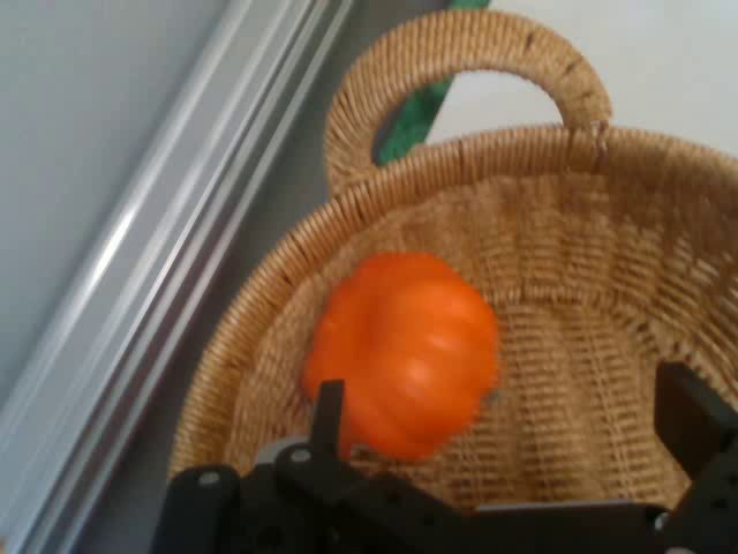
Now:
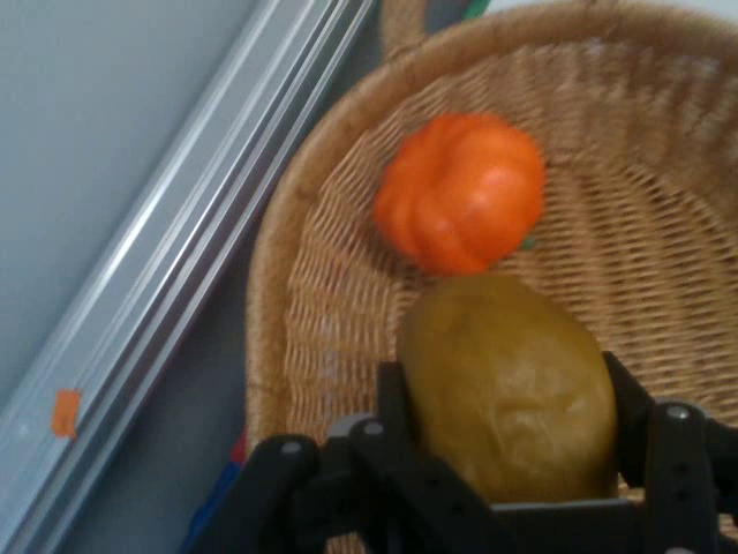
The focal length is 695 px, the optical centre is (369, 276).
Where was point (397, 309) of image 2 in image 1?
hidden
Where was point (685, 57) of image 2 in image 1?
[678, 193]
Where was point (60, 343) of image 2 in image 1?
out of view
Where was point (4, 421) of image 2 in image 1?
out of view
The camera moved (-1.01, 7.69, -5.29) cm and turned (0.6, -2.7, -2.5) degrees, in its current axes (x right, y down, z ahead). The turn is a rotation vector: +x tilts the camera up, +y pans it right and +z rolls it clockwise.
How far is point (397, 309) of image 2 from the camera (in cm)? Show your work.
Same point in image 1: hidden, so can't triangulate
Depth by eye ≈ 34.7 cm
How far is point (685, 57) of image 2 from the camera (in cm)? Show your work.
Same point in image 1: (678, 193)
Lens distortion: small
Without the rotation = (678, 193) rotated by (-0.6, 2.7, 2.5) degrees = (721, 213)
Shift in y = 213 − 57 = 156 px
Pixels from centre = 213 − 276 = -63 px
Depth = (focal length × move down − pixels from centre × move ahead) / shift = (695 × 7.69 − (-63) × (-5.29)) / 156 = (5344.55 − 333.27) / 156 = 5011.28 / 156 = 32.1 cm
